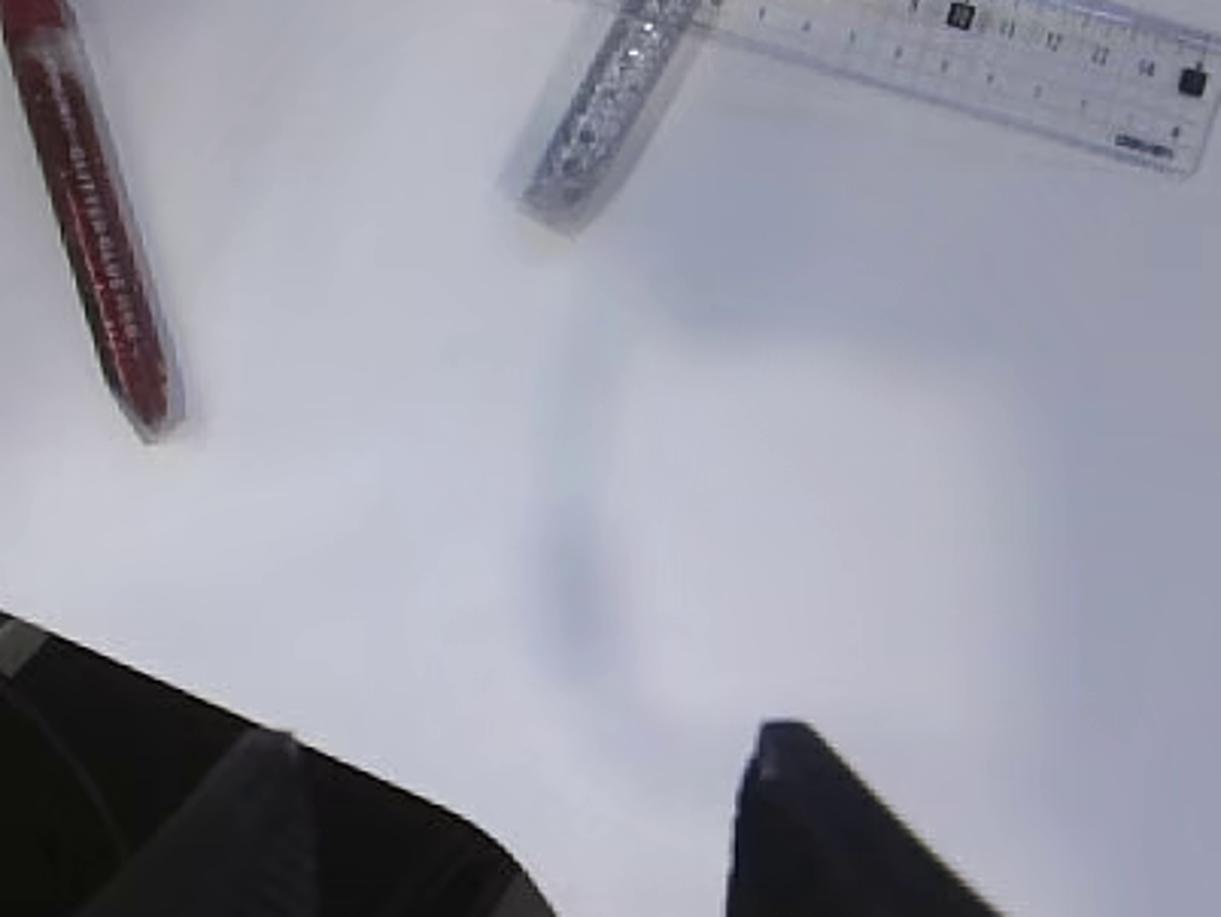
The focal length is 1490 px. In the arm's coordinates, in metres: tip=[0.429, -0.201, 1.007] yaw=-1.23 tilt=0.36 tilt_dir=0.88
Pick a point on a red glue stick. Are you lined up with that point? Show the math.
Red glue stick: pixel (71, 168)
Where the gripper would land: (679, 451)
Offset right in the image ≈ -0.141 m
Offset up in the image ≈ 0.064 m
Image right, in the arm's axes = (cos(yaw), sin(yaw)) = (cos(-1.23), sin(-1.23)) = (0.334, -0.942)
Image up, in the arm's axes = (-sin(yaw), cos(yaw)) = (0.942, 0.334)
Move = offset right × image right + offset up × image up = -0.141 × (0.334, -0.942) + 0.064 × (0.942, 0.334) = (0.013, 0.154) m
New position = tip + move = (0.429, -0.201) + (0.013, 0.154) = (0.442, -0.047) m
Length of the move = √(0.013² + 0.154²) = 0.155 m
Lined up (within 0.02 m)? 0.155 ≥ 0.02, so no
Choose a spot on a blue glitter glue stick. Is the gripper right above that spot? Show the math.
Blue glitter glue stick: pixel (660, 16)
Where the gripper would land: (679, 451)
Offset right in the image ≈ -0.005 m
Offset up in the image ≈ 0.095 m
Image right, in the arm's axes = (cos(yaw), sin(yaw)) = (cos(-1.23), sin(-1.23)) = (0.334, -0.942)
Image up, in the arm's axes = (-sin(yaw), cos(yaw)) = (0.942, 0.334)
Move = offset right × image right + offset up × image up = -0.005 × (0.334, -0.942) + 0.095 × (0.942, 0.334) = (0.088, 0.036) m
New position = tip + move = (0.429, -0.201) + (0.088, 0.036) = (0.517, -0.165) m
Length of the move = √(0.088² + 0.036²) = 0.095 m
Lined up (within 0.02 m)? 0.095 ≥ 0.02, so no
